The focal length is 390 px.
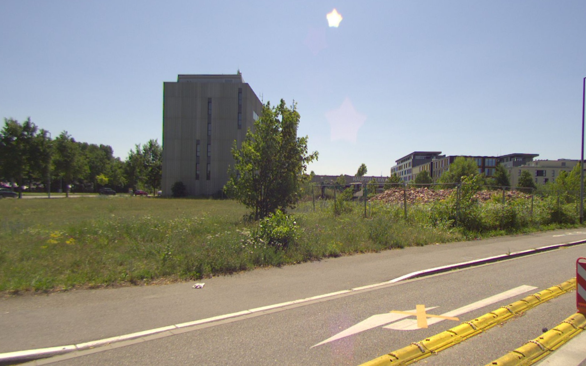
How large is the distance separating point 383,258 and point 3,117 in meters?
60.7

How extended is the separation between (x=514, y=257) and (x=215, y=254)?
25.1 ft

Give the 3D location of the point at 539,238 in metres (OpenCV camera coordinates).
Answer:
(9.14, 1.98, 13.77)

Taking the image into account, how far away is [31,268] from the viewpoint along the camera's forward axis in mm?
6368

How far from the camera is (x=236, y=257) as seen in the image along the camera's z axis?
7763mm

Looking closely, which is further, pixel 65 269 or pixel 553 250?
pixel 553 250

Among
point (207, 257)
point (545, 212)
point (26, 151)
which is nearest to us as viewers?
point (207, 257)

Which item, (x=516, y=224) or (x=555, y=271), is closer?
(x=555, y=271)

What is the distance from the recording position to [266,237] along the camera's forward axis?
9307 mm

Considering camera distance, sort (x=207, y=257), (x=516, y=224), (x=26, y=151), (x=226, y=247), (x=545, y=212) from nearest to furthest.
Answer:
(x=207, y=257) → (x=226, y=247) → (x=516, y=224) → (x=545, y=212) → (x=26, y=151)

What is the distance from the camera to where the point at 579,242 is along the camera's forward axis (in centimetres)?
1349

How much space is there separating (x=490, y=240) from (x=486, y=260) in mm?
4377

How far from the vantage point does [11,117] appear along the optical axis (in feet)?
179

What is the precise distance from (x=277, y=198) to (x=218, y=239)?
298 inches

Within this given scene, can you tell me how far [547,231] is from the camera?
1680cm

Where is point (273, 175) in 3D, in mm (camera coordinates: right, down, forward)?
(-820, -304, 16337)

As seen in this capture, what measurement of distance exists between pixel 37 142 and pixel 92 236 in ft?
171

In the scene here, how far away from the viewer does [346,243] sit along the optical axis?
9.85m

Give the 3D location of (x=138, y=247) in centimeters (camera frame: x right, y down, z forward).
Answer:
(-330, 134, 849)

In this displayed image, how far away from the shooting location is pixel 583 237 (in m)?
14.7

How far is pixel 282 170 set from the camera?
18.4m

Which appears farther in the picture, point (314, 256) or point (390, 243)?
point (390, 243)

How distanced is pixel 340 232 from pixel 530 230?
1013 centimetres
